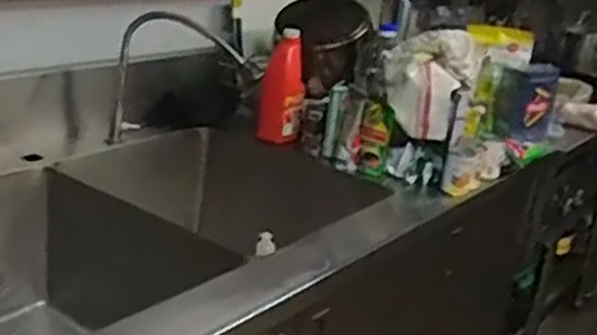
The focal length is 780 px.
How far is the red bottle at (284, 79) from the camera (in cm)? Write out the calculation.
Edge pixels: (289, 28), (277, 144)
Real size ~ 25.7 cm
Size in pixels = sqrt((289 - 277)**2 + (144 - 28)**2) = 117 px
Distance = focal length * real size / size in pixels = 780 * 25.7 / 117 = 171.3 cm
